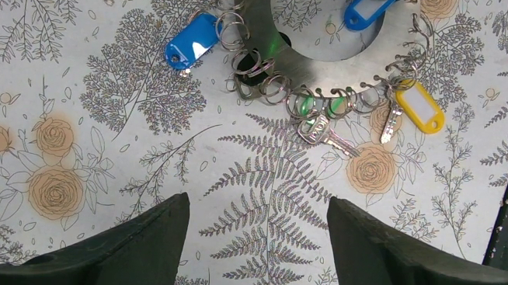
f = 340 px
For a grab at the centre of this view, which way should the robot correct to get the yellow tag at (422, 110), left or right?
Right
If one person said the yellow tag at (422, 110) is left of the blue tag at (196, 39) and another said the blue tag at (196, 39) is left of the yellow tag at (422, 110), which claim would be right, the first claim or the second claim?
The second claim
